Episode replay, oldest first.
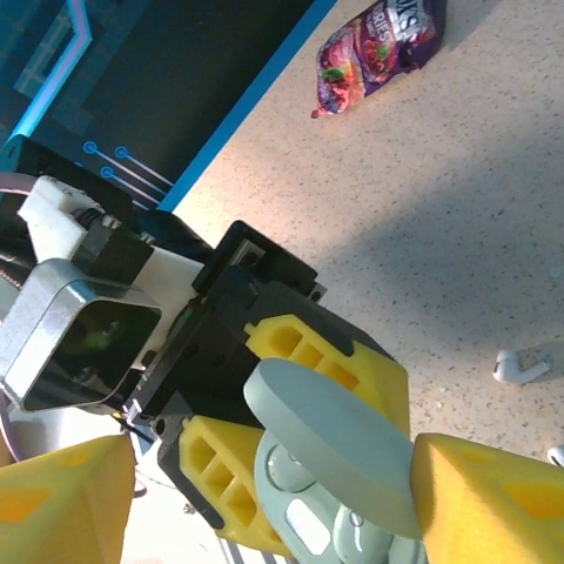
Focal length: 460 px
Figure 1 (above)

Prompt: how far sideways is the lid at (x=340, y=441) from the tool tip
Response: Right by 0.6 inches

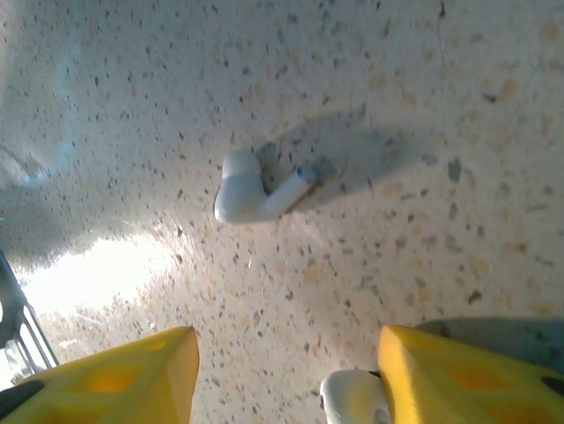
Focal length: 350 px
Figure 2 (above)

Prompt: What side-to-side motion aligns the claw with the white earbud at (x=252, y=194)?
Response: Left by 0.4 inches

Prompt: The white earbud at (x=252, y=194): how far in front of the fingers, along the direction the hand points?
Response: 1.0 inches

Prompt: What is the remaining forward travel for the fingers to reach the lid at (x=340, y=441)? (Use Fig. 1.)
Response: 0.3 inches

